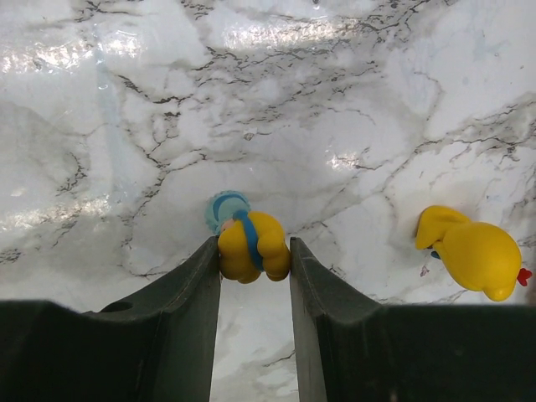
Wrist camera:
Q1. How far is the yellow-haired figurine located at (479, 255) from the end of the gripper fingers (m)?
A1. approx 0.118 m

